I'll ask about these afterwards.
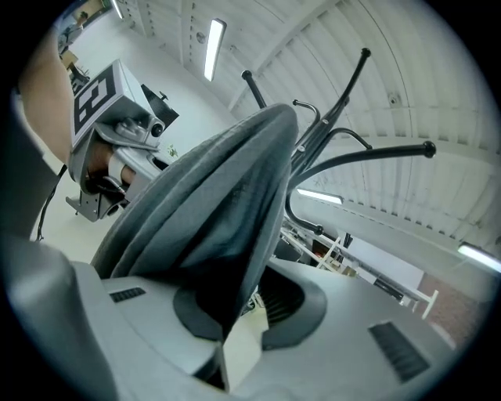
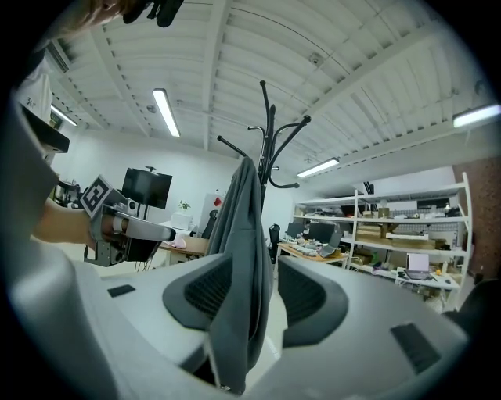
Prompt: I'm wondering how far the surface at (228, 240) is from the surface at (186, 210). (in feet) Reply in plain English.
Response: About 7.1 ft apart.

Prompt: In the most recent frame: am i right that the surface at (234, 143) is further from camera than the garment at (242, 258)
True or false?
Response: True

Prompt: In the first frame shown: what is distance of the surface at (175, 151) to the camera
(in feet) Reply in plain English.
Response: 5.4 ft.

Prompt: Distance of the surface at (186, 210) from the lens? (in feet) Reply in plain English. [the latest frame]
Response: Around 6.7 ft.

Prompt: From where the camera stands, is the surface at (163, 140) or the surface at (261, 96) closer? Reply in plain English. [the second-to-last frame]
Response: The surface at (261, 96) is in front.

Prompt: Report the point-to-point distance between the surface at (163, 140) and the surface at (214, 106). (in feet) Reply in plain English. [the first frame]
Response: roughly 4.7 ft

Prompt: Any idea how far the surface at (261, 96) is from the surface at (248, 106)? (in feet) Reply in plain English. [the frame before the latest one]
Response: approx 8.7 ft

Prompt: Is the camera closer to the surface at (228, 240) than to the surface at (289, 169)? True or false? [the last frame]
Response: True

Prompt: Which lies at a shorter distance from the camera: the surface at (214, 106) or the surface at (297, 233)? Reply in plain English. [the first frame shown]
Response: The surface at (214, 106) is in front.

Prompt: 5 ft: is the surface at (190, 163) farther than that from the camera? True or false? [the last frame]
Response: True

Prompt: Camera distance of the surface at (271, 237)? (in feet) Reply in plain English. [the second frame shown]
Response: 8.7 ft, roughly.

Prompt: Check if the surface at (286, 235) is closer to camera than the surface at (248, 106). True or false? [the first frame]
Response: False

